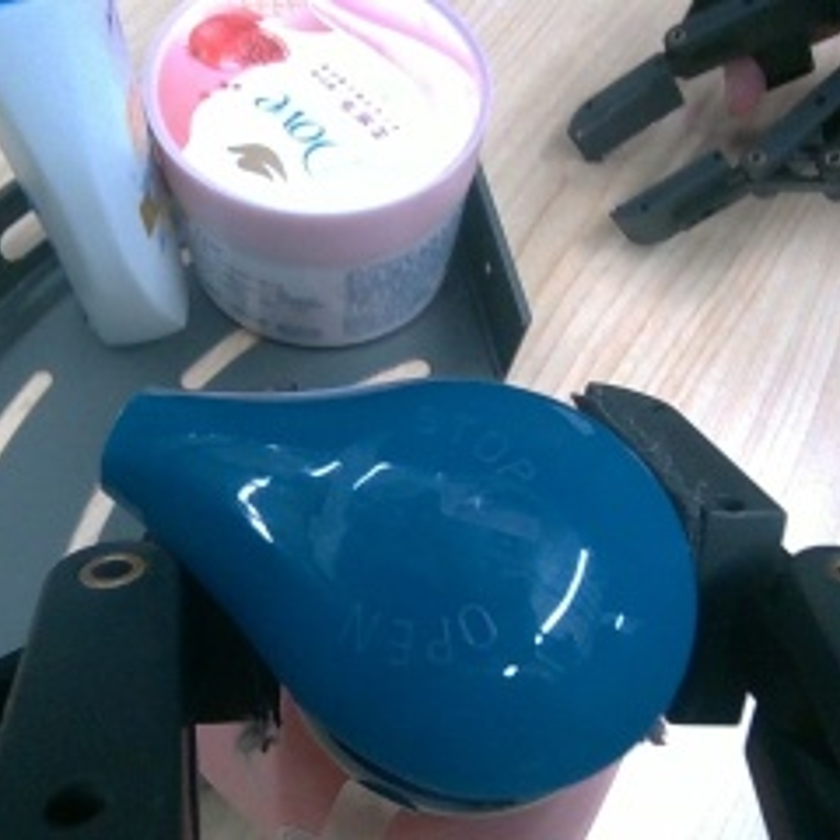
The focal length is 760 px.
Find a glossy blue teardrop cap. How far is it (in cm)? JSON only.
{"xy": [425, 533], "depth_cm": 7.2}
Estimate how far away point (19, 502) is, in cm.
22.8
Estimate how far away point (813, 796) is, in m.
0.066
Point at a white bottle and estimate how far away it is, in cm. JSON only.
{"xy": [40, 47], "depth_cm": 13.9}
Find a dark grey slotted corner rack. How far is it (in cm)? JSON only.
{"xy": [19, 337], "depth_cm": 25.0}
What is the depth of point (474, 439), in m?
0.078
